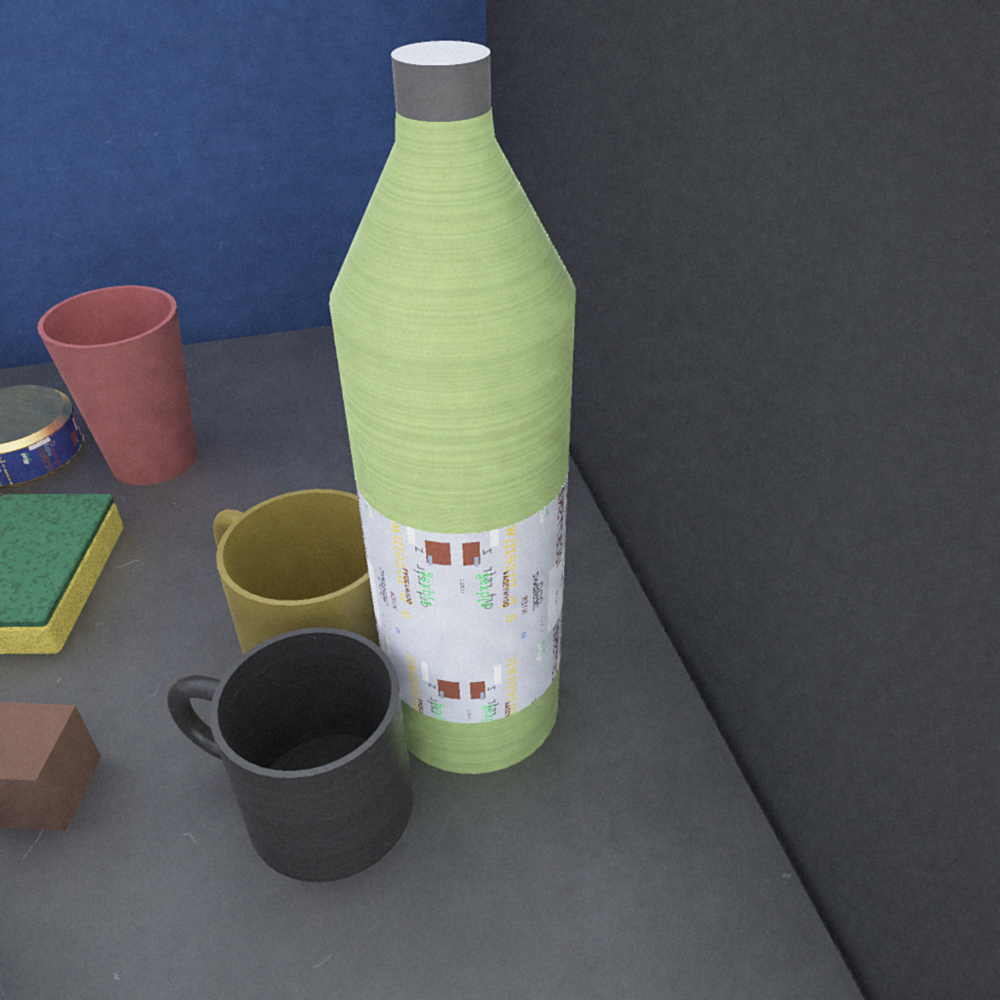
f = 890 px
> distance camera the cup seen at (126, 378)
55.3 cm
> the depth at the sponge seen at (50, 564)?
51.2 cm
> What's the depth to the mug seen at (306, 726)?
43.8 cm
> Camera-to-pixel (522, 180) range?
65.7 cm
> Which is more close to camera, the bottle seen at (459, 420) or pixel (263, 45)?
the bottle seen at (459, 420)
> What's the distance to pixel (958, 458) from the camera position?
25.7 cm
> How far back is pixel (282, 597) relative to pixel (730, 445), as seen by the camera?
10.7 cm
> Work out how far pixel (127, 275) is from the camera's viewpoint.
73.0 cm
